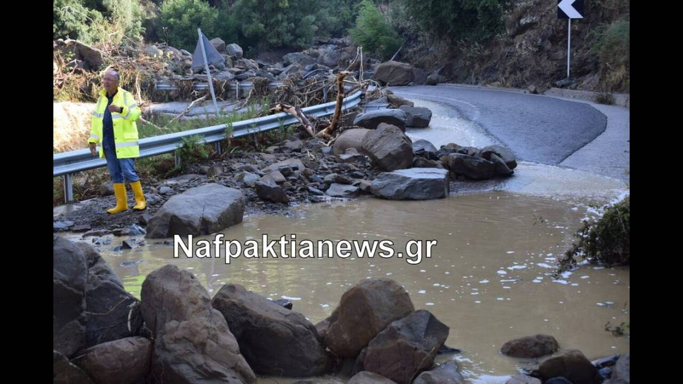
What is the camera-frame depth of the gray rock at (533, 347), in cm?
463.3
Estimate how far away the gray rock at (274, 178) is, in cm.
1020.3
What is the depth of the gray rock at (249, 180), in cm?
1019.5
